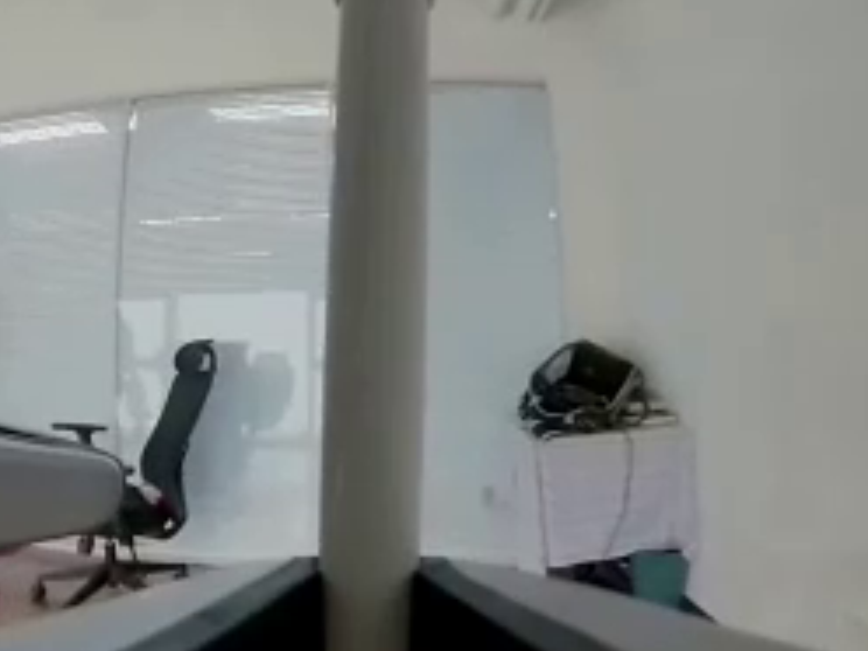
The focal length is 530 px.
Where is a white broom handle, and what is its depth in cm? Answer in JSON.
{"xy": [376, 124], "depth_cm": 10.0}
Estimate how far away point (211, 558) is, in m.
2.341
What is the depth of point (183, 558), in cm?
234.5
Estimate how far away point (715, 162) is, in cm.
154.7
